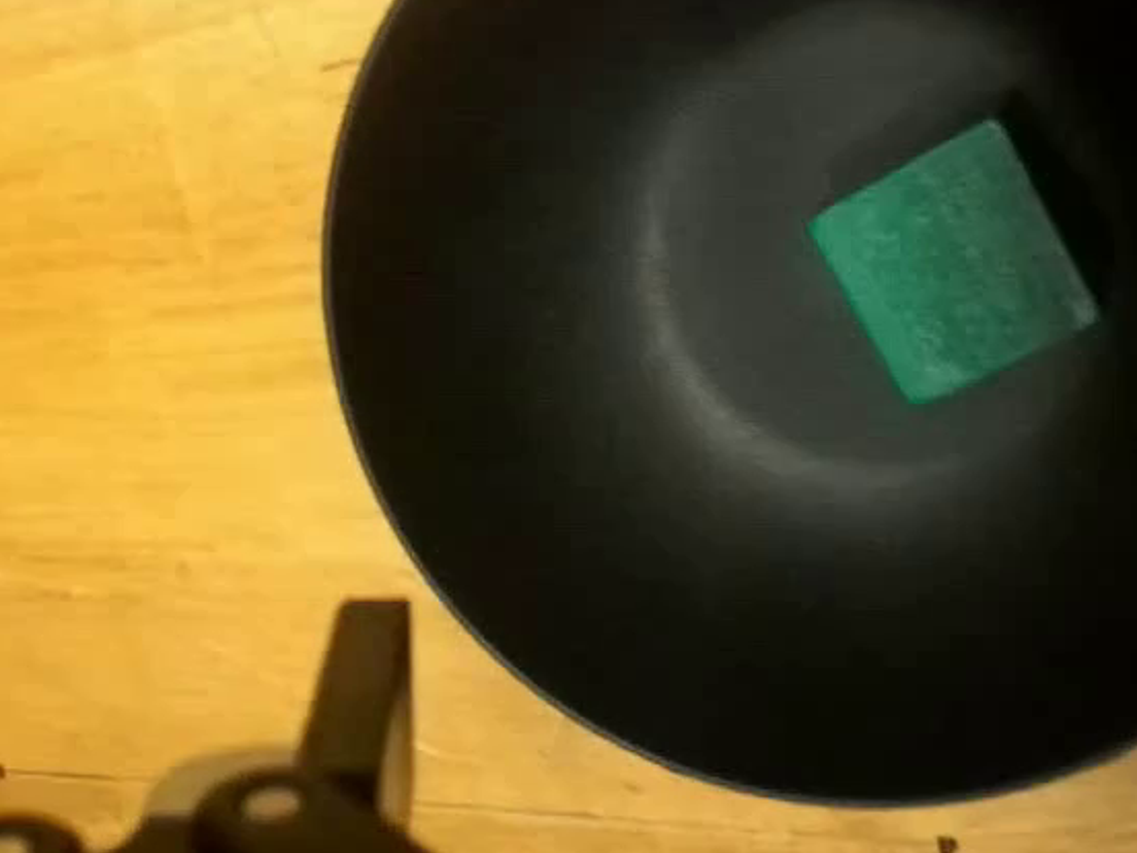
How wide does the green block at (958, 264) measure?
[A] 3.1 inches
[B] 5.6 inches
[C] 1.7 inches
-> [C] 1.7 inches
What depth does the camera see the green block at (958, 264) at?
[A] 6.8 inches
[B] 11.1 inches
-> [B] 11.1 inches
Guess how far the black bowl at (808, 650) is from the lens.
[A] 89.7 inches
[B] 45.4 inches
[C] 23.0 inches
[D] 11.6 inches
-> [D] 11.6 inches
